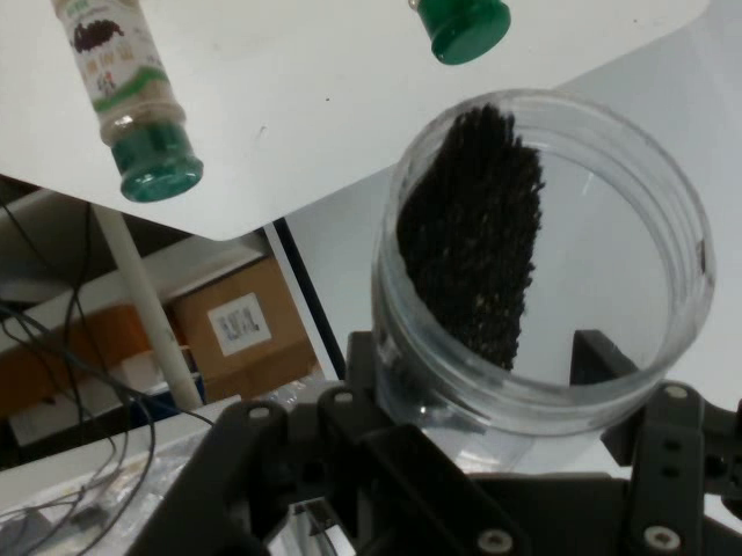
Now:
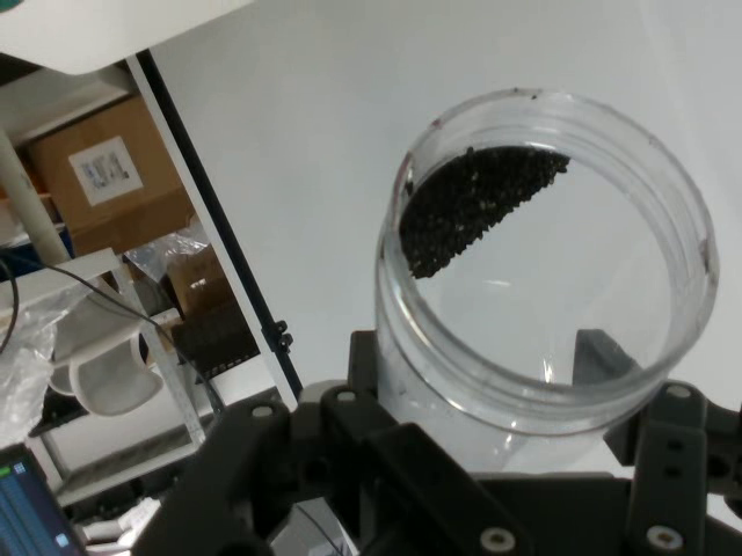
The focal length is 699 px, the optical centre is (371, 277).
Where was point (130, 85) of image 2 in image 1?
[265, 248]
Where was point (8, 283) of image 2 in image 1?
[148, 427]
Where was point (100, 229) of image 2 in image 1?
[230, 378]
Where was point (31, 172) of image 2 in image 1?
[175, 326]
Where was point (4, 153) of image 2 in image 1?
[152, 310]
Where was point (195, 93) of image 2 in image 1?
[321, 253]
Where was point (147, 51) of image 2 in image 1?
[283, 219]
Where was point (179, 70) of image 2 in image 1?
[308, 233]
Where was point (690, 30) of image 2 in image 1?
out of view
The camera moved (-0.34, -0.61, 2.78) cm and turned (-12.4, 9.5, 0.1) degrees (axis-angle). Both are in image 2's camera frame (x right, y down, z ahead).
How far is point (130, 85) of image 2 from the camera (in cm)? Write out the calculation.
Match in image 1: (265, 248)
Lens distortion: small
Without the rotation = (265, 248) rotated by (12.4, -9.5, -0.1) degrees = (136, 88)
Parallax in x = 136 - 130 = 6 px, too small to triangulate
Estimated depth ~ 122.4 cm
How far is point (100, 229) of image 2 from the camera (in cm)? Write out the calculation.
Match in image 1: (230, 378)
Lens distortion: small
Without the rotation = (230, 378) rotated by (12.4, -9.5, -0.1) degrees = (105, 227)
Parallax in x = 105 - 100 = 5 px, too small to triangulate
Estimated depth ~ 126.6 cm
